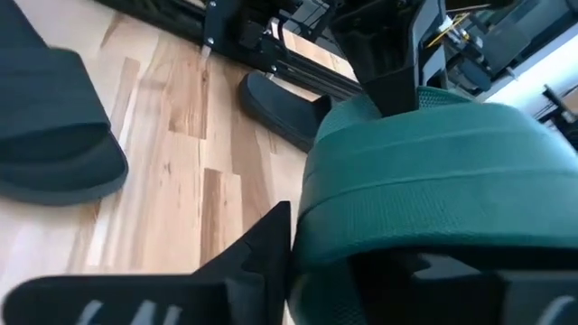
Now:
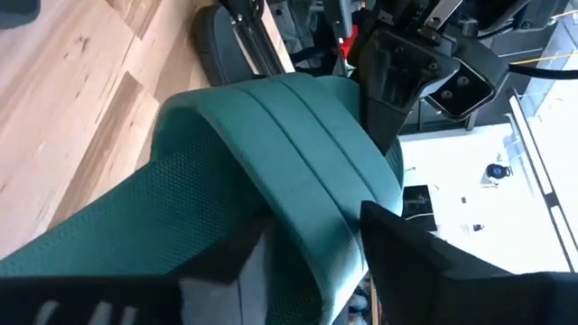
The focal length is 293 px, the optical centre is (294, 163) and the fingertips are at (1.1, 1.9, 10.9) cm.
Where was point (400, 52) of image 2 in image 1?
[360, 22]
